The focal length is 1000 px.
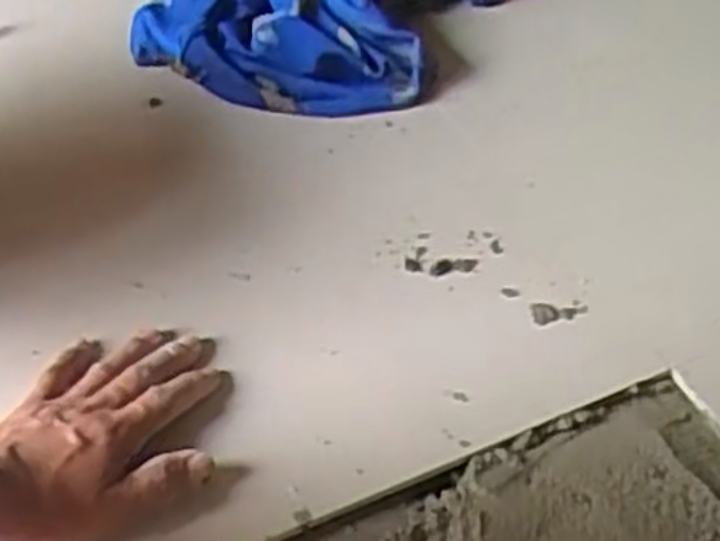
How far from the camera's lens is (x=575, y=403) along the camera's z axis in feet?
1.818

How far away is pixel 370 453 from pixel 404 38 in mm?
320

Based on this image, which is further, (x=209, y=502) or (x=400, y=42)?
(x=400, y=42)

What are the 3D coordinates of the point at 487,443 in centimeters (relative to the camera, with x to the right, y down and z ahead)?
(6.9, 9.4, 53.7)

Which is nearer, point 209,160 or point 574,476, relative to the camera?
point 574,476

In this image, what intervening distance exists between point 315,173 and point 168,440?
10.41 inches

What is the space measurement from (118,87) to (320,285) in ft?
0.909

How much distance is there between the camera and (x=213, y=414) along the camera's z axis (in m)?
0.561

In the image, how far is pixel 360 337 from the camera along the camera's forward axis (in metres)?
0.598

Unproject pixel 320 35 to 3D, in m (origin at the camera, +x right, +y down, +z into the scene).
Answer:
(-0.028, -0.167, 0.733)

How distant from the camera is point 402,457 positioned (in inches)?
20.81

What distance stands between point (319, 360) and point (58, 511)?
178 millimetres

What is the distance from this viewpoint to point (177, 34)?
0.756 metres

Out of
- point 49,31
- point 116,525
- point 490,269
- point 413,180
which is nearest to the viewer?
point 116,525

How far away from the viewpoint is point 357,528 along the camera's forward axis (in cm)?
51.2

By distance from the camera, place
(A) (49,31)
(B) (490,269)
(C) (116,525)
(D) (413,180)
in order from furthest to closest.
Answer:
(A) (49,31) > (D) (413,180) > (B) (490,269) > (C) (116,525)

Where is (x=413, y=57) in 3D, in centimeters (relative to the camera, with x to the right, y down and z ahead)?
(3.7, -14.8, 71.7)

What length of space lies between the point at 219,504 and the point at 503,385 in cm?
17.0

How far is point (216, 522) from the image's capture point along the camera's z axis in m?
0.504

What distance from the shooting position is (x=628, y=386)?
562 millimetres

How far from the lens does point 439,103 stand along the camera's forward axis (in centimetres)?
72.8

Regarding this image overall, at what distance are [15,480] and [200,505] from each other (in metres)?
0.095
